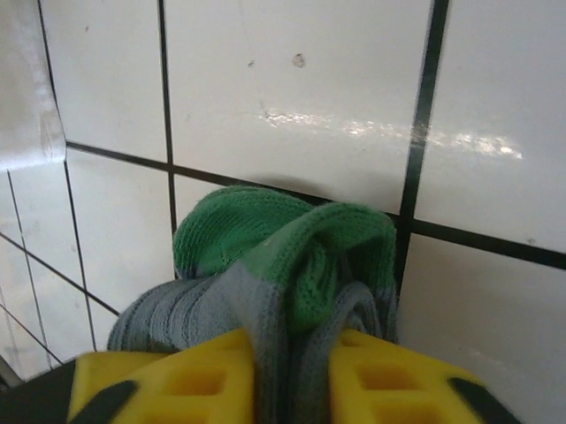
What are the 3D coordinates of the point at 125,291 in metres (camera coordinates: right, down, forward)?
(-0.091, 0.044, 0.201)

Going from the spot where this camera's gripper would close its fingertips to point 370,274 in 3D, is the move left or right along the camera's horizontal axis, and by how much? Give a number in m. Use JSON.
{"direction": "right", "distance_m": 0.023}

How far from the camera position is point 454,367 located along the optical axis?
0.218ft

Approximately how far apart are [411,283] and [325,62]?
67mm

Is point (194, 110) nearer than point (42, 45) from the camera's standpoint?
Yes

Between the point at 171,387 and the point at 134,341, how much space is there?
67mm

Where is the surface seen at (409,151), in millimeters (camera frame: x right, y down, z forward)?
(33, -17, 90)

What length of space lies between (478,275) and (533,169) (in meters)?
0.028

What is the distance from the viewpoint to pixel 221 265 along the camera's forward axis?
127mm

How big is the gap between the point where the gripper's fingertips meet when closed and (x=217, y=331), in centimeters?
2.0

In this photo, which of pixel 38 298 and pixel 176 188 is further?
pixel 38 298

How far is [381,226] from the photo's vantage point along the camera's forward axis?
0.091 m

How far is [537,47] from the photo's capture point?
0.070 m

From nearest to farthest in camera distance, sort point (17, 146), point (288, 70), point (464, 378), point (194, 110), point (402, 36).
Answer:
point (464, 378), point (402, 36), point (288, 70), point (194, 110), point (17, 146)

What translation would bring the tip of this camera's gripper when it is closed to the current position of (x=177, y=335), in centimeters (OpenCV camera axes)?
(-3.5, 0.3, 1.6)

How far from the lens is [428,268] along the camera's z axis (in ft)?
0.309

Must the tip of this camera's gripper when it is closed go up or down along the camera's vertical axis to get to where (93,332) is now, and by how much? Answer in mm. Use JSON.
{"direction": "down", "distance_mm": 49}

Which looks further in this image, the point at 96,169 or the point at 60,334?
the point at 60,334

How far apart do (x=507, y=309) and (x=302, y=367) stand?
0.053 m

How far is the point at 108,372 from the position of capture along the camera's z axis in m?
0.098

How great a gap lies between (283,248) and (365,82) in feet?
0.163

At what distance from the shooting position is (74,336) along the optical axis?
27.0cm

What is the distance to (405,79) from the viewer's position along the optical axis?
0.086 metres

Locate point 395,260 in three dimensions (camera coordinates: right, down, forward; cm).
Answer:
(3.2, 1.3, 9.9)

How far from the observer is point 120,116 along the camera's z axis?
0.528 feet

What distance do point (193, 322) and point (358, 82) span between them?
8.4 centimetres

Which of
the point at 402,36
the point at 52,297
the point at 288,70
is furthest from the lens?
the point at 52,297
